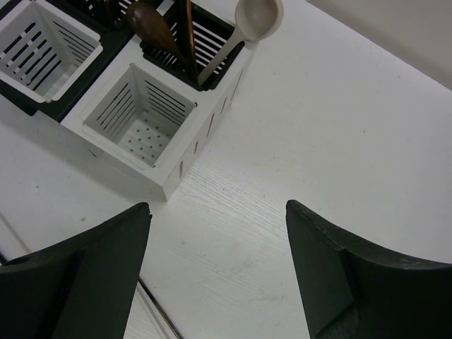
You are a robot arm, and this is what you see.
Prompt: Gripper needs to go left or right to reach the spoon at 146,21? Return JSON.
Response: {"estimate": "left"}

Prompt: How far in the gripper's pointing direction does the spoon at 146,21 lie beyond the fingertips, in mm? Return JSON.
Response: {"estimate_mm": 193}

